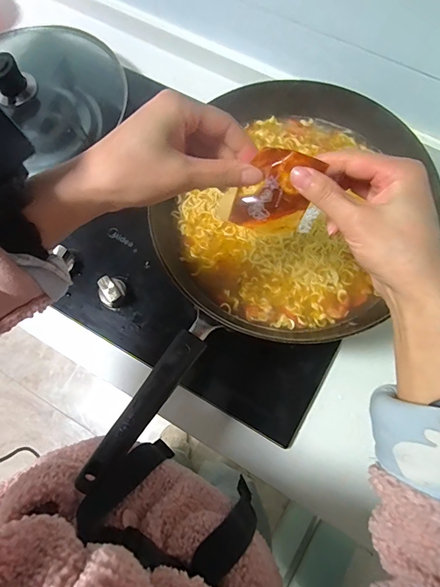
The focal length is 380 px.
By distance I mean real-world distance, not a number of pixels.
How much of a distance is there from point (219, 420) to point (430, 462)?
34.2 cm

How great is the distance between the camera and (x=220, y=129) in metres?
0.259

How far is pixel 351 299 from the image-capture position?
1.452 feet

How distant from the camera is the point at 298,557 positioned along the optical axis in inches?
30.29

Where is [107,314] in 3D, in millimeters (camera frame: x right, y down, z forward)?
(-162, 31, 556)

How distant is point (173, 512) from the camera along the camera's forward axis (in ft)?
1.229

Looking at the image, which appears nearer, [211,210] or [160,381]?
[160,381]

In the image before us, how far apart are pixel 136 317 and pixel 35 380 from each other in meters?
0.887

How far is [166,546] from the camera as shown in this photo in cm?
34.4

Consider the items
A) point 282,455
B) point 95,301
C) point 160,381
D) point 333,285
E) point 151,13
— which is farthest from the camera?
point 151,13

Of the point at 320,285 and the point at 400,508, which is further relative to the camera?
the point at 320,285

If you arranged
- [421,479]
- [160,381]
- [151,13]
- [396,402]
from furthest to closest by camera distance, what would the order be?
1. [151,13]
2. [160,381]
3. [396,402]
4. [421,479]

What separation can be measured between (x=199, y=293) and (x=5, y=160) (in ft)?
0.863

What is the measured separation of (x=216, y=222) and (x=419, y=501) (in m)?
0.348

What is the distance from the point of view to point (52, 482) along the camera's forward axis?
35.3cm

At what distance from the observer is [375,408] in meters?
0.253

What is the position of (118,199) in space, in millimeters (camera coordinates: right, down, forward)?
(-64, -60, 243)

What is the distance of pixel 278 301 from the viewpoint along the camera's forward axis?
1.454ft

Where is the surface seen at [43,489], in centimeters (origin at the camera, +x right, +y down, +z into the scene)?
(-16.0, 17.7, 34.7)

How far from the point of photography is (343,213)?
0.240 m

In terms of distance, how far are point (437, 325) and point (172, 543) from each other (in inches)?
11.47

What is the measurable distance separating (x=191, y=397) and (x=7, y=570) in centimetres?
34.5
